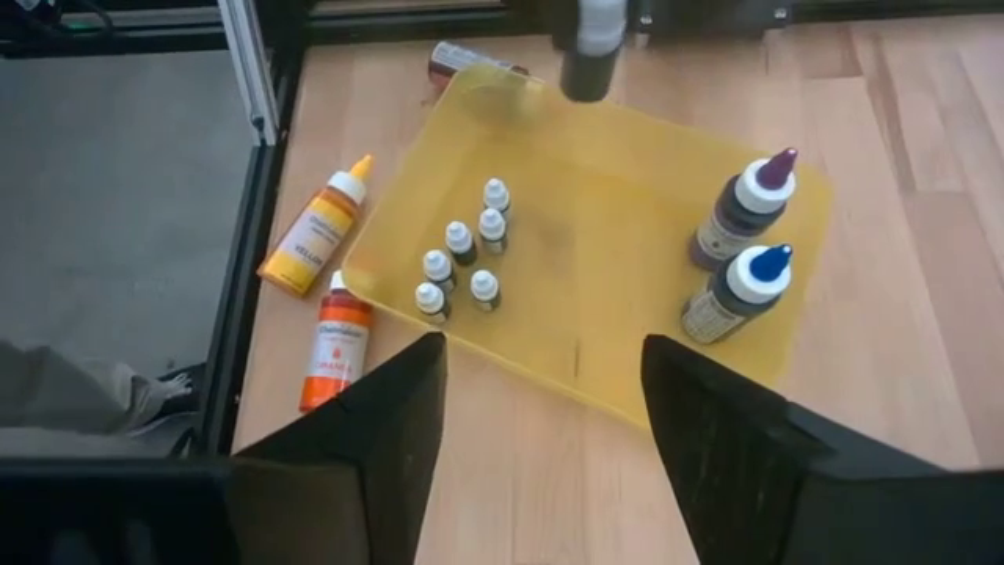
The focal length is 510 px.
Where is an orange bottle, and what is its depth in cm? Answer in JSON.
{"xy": [347, 313], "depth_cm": 33.3}
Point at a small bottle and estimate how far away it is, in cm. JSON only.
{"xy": [750, 280], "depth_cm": 25.4}
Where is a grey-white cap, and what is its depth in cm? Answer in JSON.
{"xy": [482, 280], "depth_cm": 32.2}
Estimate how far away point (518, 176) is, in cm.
39.1
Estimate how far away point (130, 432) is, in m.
1.087
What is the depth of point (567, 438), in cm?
32.4
